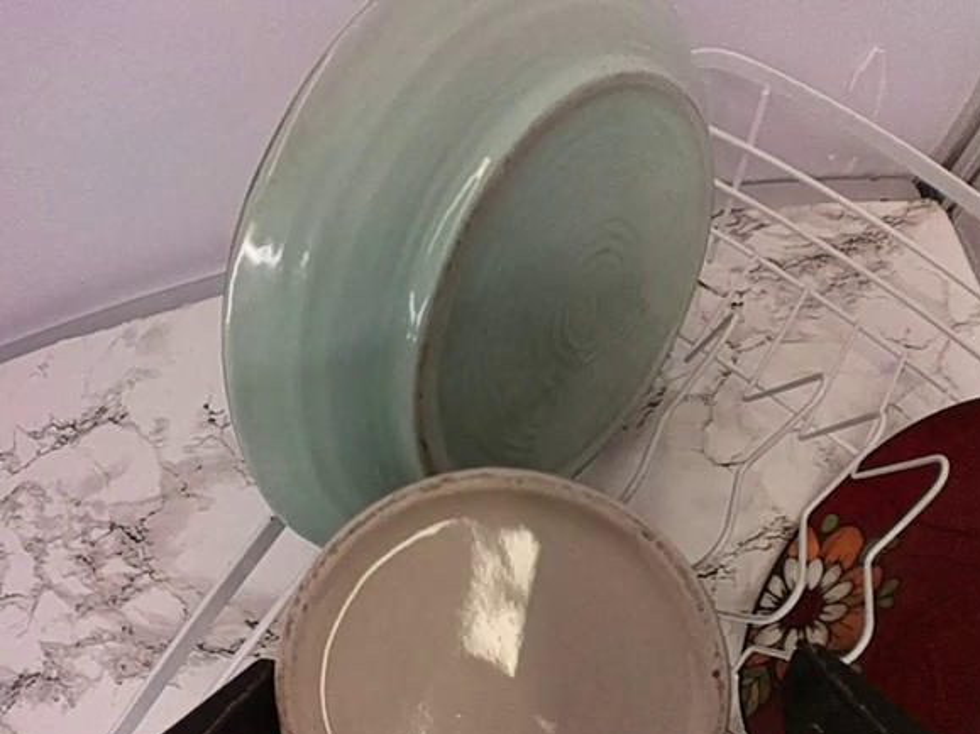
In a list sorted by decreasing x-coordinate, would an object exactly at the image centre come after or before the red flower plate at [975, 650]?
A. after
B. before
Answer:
A
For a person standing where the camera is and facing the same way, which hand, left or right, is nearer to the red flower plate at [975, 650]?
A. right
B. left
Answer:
A
